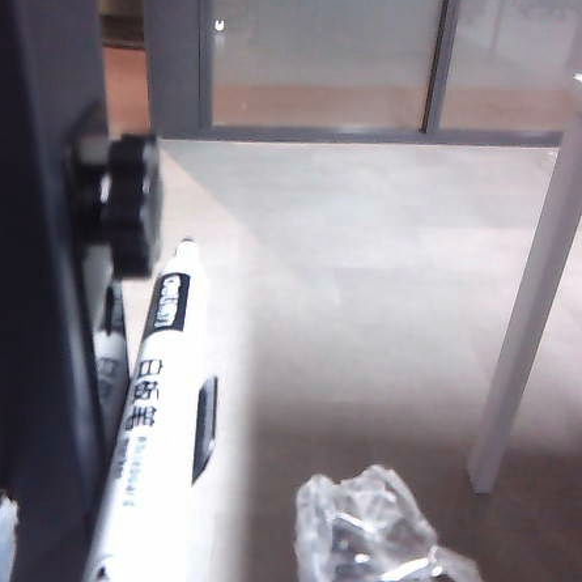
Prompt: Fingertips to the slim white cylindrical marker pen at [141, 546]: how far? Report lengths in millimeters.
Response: 8

